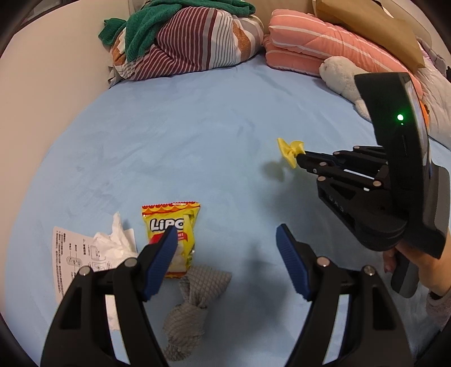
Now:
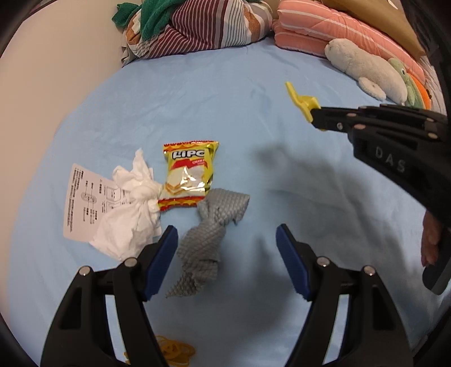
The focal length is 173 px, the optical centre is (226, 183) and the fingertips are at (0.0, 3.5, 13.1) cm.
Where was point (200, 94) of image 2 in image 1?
[183, 133]
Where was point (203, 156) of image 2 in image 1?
[182, 228]
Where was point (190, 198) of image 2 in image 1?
[172, 273]
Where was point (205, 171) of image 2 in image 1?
[184, 246]
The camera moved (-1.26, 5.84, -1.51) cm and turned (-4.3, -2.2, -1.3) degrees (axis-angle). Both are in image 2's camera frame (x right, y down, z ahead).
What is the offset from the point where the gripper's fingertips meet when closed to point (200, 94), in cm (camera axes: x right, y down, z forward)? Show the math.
Same point in image 1: (183, 133)
Lens distortion: too large to triangulate
Depth by eye ≈ 28.6 cm
Right of the camera ≈ -4.8 cm
Down from the camera ≈ -16.4 cm
From the fingertips = (right, down, depth) − fingertips = (-4.8, -16.4, 28.6) − (0.0, 3.5, 13.1) = (-4.8, -19.9, 15.5) cm
Between the fingers? no
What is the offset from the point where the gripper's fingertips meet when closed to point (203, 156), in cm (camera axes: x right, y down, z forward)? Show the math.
Same point in image 1: (182, 228)
Lens distortion: small
With the camera's turn undone = (182, 228) rotated by (4.3, 2.2, 1.3) degrees = (189, 213)
Disparity in y = 213 − 156 = 57 px
Pixels from centre = 213 − 183 = 30 px
Depth = (focal length × move down − pixels from centre × move ahead) / disparity = (173 × 5.84 − 30 × (-1.51)) / 57 = (1010.32 − (-45.3)) / 57 = 1055.62 / 57 = 18.5 cm
Right of the camera = (x − centre x) × depth / focal length = (203 − 226) × 18.5 / 173 = -2.5 cm
Down from the camera = (y − centre y) × depth / focal length = (156 − 183) × 18.5 / 173 = -2.9 cm
From the fingertips = (right, down, depth) − fingertips = (-2.5, -2.9, 18.5) − (0.0, 3.5, 13.1) = (-2.5, -6.4, 5.4) cm
Between the fingers? no
